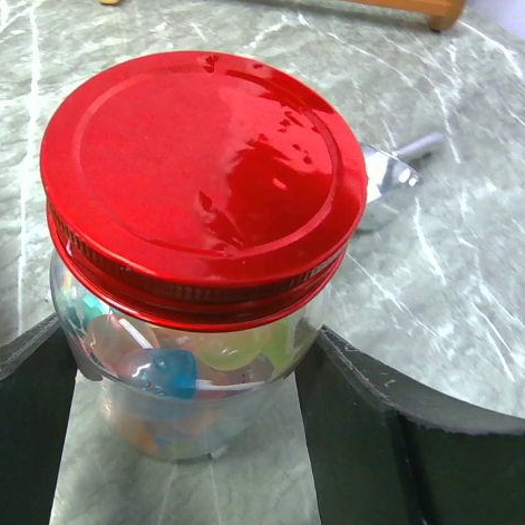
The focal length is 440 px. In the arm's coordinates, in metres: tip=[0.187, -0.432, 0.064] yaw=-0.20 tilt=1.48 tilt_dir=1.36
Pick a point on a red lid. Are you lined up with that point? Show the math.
Red lid: at (205, 178)
Where the gripper would land, going straight down: (190, 322)
Offset right in the image ≈ -0.006 m, after correcting for the viewing angle (in raw pixels, the point is right of the landing spot)
Offset up in the image ≈ -0.012 m, after correcting for the viewing angle (in raw pixels, the point is above the landing spot)
Image right, in the arm's axes = (cos(yaw), sin(yaw)) = (cos(-0.20), sin(-0.20)) = (0.980, -0.199)
Image up, in the arm's axes = (-sin(yaw), cos(yaw)) = (0.199, 0.980)
Move = offset right × image right + offset up × image up = -0.006 × (0.980, -0.199) + (-0.012) × (0.199, 0.980) = (-0.008, -0.011) m
Goal = tip + move = (0.187, -0.432) + (-0.008, -0.011) = (0.179, -0.443) m
Distance to move = √((-0.008)² + (-0.011)²) = 0.014 m
Lined up (within 0.02 m)? 0.014 < 0.02, so yes
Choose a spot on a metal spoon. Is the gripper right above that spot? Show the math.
Metal spoon: at (394, 181)
Where the gripper would land, going straight down: (190, 322)
Offset right in the image ≈ 0.108 m
Offset up in the image ≈ 0.102 m
Image right, in the arm's axes = (cos(yaw), sin(yaw)) = (cos(-0.20), sin(-0.20)) = (0.980, -0.199)
Image up, in the arm's axes = (-sin(yaw), cos(yaw)) = (0.199, 0.980)
Move = offset right × image right + offset up × image up = 0.108 × (0.980, -0.199) + 0.102 × (0.199, 0.980) = (0.126, 0.078) m
Goal = tip + move = (0.187, -0.432) + (0.126, 0.078) = (0.313, -0.354) m
Distance to move = √(0.126² + 0.078²) = 0.148 m
Lined up (within 0.02 m)? 0.148 ≥ 0.02, so no
